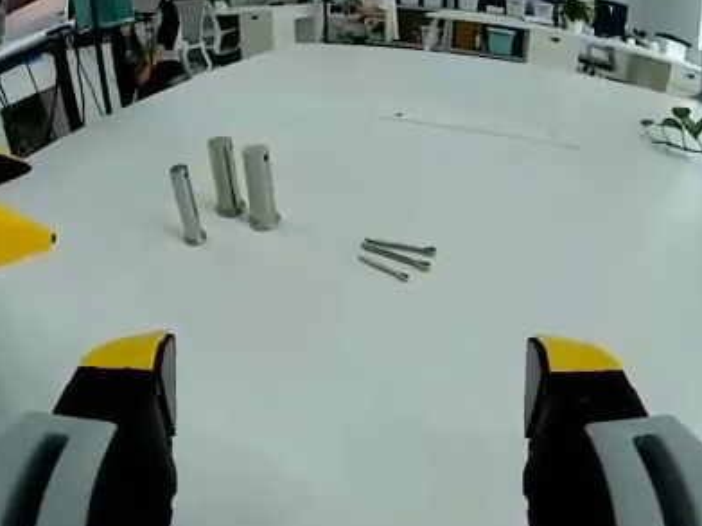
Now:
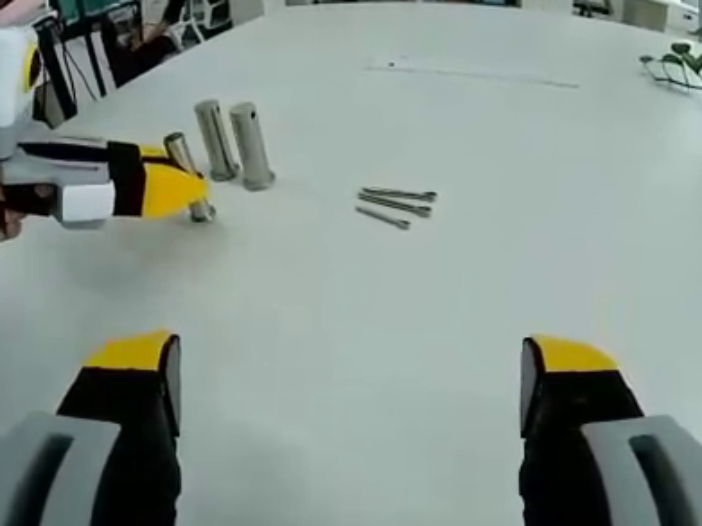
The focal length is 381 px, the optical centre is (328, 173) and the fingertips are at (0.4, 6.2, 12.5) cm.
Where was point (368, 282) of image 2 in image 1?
[367, 330]
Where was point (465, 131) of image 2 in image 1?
[467, 188]
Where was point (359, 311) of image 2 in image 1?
[357, 356]
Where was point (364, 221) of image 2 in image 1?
[366, 271]
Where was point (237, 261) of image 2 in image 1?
[239, 295]
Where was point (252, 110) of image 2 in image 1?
[265, 152]
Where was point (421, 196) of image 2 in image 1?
[421, 250]
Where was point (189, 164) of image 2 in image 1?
[189, 195]
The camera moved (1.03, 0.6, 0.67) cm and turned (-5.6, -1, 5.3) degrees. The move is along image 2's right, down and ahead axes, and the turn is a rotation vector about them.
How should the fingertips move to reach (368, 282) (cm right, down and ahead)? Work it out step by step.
Match in image 1: (367, 330)
Lens distortion: small
Corrected for the turn = (367, 330) rotated by (5.6, 1, -5.3) degrees = (385, 284)
Disparity in x = 385 - 368 = 17 px
Pixels from centre = 385 - 328 = 57 px
Depth = (focal length * move right - pixels from centre * move ahead) / disparity = (381 * 1.03 - 57 * 0.67) / 17 = (392.43 - 38.19) / 17 = 354.24 / 17 = 20.8 cm
Right of the camera: about 2.3 cm
Down from the camera: about 6.2 cm
Offset = (right, down, depth) - fingertips = (2.3, 6.2, 20.8) - (0.4, 6.2, 12.5) = (1.9, 0.0, 8.3) cm
Is that point where the fingertips would close? no
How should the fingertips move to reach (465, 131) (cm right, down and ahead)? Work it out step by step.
Match in image 1: (467, 188)
Lens distortion: small
Corrected for the turn = (467, 188) rotated by (5.6, 1, -5.3) degrees = (474, 137)
Disparity in x = 474 - 465 = 9 px, too small to triangulate
Depth by eye: about 33.1 cm
Right of the camera: about 12.5 cm
Down from the camera: about -3.8 cm
Offset = (right, down, depth) - fingertips = (12.5, -3.8, 33.1) - (0.4, 6.2, 12.5) = (12.1, -10.0, 20.6) cm
Is that point where the fingertips would close? no
